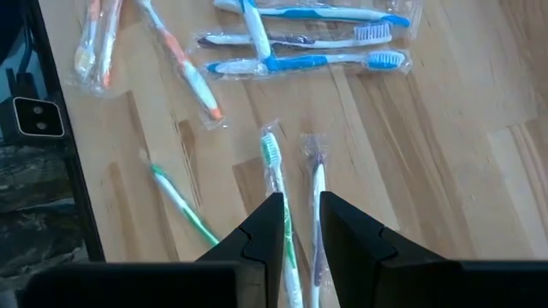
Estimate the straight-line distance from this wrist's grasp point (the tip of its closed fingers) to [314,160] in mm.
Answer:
148

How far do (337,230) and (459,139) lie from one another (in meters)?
0.200

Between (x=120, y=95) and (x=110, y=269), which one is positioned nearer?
(x=110, y=269)

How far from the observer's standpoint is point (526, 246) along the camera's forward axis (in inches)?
8.46

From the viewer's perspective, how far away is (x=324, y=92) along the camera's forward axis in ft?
0.835

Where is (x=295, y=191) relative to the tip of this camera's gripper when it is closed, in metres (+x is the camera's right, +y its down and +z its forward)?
(0.005, 0.016, 0.150)

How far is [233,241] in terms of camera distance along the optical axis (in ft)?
0.215

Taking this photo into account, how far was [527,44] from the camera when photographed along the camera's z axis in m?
0.217

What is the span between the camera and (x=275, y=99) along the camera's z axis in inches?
10.45

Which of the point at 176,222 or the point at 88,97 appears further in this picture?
the point at 88,97

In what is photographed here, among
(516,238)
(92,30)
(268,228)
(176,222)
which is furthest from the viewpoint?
(92,30)

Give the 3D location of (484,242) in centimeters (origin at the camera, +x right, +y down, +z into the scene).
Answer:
(16.6, 7.2, 22.2)

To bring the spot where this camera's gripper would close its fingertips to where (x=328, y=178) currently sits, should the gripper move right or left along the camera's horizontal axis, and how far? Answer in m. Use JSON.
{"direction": "right", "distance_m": 0.034}

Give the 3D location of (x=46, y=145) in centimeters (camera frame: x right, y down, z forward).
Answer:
(-26.1, -0.9, 30.6)

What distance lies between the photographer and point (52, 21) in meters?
0.335

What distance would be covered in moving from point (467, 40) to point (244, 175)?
0.227 m

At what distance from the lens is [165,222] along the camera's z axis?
293 mm

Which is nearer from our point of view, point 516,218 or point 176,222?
point 516,218

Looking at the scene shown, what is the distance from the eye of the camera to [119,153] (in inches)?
12.14

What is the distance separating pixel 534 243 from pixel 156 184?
34.3cm

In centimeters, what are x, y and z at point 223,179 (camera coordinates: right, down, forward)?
(-5.7, 2.5, 27.7)

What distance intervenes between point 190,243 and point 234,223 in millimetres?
54

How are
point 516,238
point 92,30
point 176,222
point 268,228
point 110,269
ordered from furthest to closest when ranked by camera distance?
point 92,30 > point 176,222 > point 516,238 > point 268,228 > point 110,269

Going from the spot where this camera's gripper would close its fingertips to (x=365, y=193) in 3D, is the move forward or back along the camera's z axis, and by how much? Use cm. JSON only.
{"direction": "forward", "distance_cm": 13.6}

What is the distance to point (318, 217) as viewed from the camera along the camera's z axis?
0.248 metres

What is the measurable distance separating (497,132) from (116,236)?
1.264 ft

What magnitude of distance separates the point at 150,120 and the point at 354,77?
21.6cm
